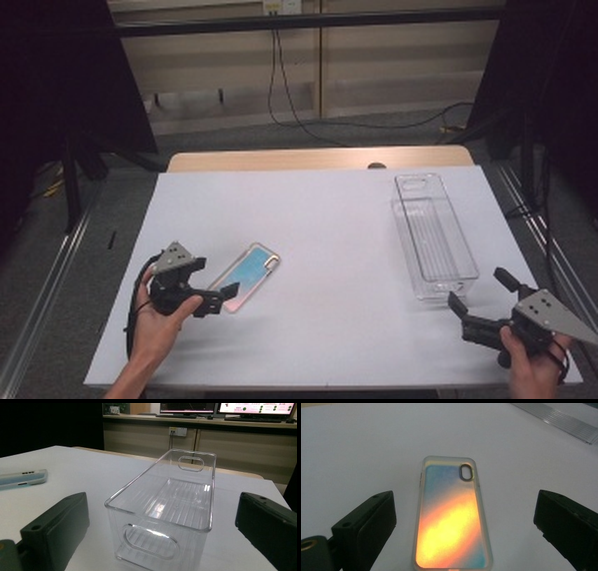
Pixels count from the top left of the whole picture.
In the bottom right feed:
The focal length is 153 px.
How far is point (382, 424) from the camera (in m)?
0.265
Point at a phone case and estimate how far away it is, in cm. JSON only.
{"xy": [452, 515], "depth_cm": 17.5}
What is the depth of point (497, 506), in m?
0.189
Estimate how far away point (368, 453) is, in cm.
21.8
